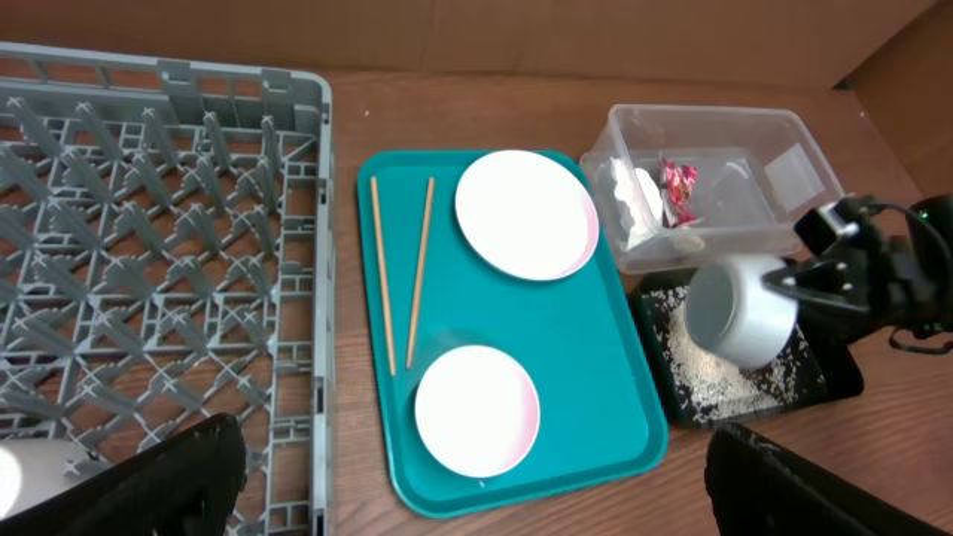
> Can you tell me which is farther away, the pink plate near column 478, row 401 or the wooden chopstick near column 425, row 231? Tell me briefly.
The more distant is the wooden chopstick.
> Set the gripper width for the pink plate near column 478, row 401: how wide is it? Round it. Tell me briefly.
It's about 12 centimetres across.
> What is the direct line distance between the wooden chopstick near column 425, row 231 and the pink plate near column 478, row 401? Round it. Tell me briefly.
About 21 centimetres apart.
